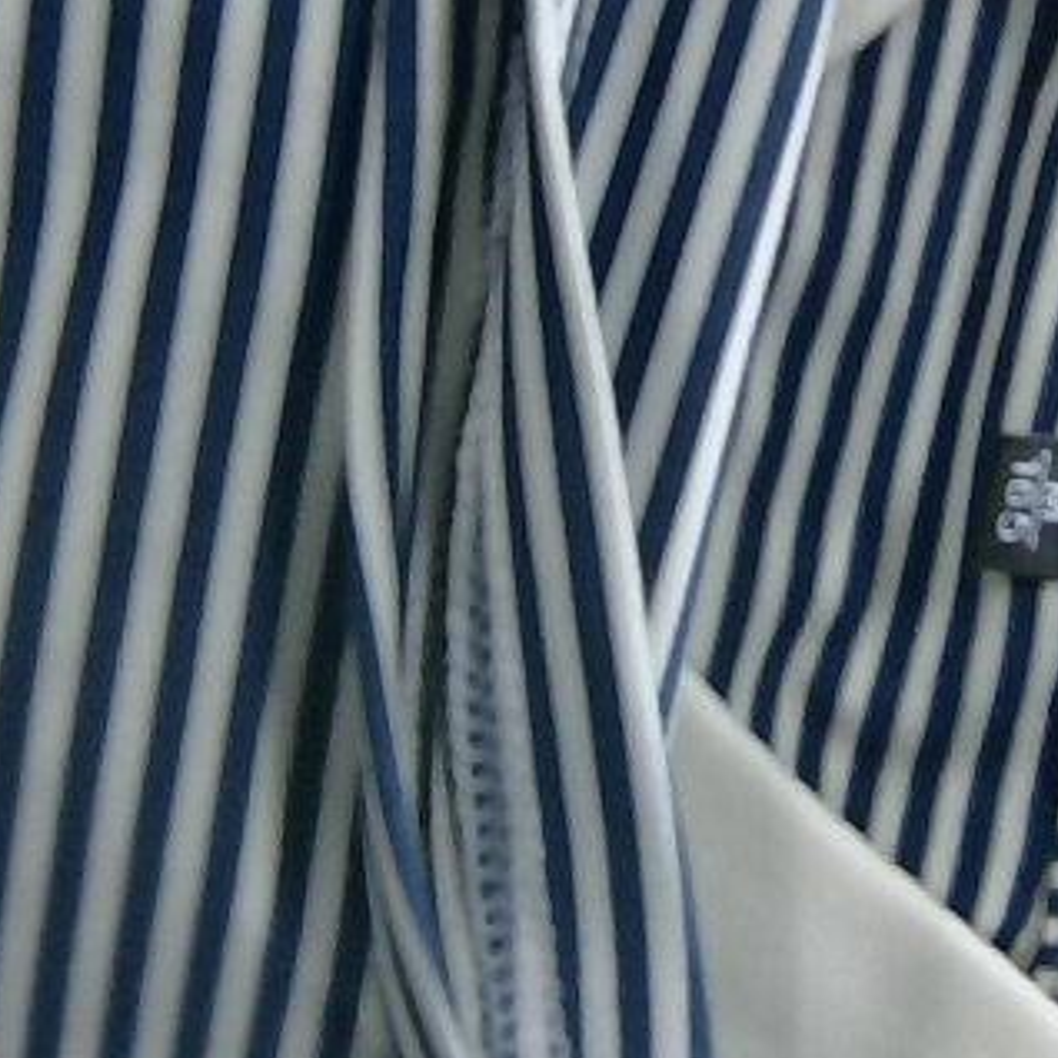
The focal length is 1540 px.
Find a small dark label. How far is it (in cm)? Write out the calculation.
Position in the image: (1026, 530)
Edge pixels: (1022, 573), (1037, 437)
Span in the image = √((1037 - 1022)² + (573 - 437)²) = 137 px
Actual span ≈ 1.4 cm
Distance = focal length × actual span / span in the image = 1540 × 1.4 / 137 = 15.7 cm
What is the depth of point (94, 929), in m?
0.134
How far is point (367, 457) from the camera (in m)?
0.135
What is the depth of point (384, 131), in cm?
13.6
